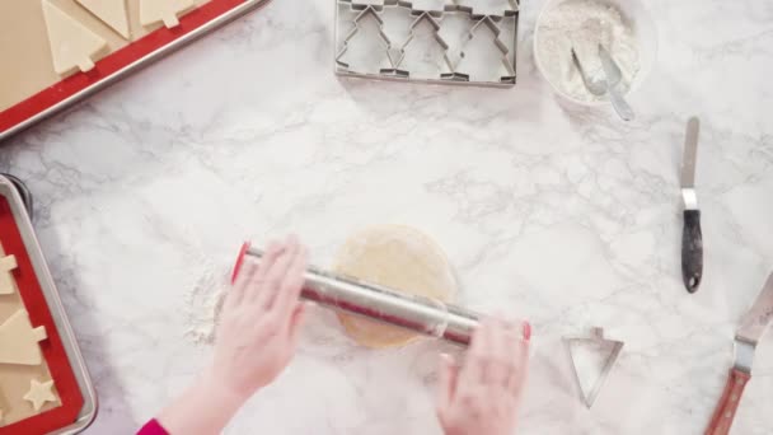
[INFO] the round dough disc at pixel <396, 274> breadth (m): 0.17
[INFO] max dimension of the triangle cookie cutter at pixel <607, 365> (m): 0.11
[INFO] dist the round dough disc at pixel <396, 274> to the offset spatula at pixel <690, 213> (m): 0.42
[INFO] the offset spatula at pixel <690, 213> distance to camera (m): 1.27
